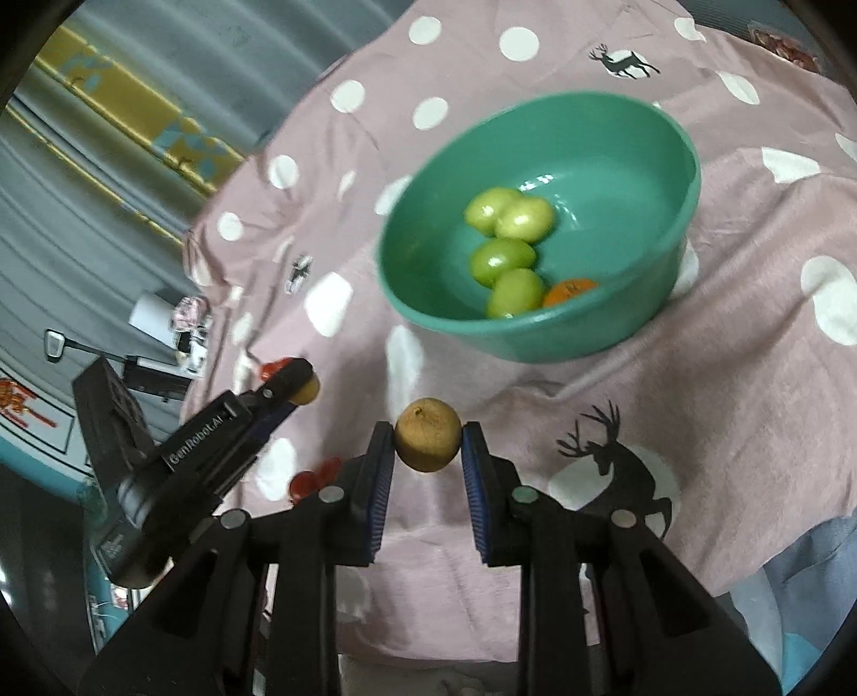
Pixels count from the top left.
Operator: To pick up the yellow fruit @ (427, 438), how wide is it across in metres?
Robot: The yellow fruit @ (427, 438) is approximately 0.024 meters in width.
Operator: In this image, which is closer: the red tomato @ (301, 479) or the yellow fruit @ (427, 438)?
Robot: Of the two, the red tomato @ (301, 479) and the yellow fruit @ (427, 438), the one nearest the camera is the yellow fruit.
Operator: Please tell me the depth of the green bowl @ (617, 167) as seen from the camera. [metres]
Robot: From the lens, the green bowl @ (617, 167) is about 0.188 meters away.
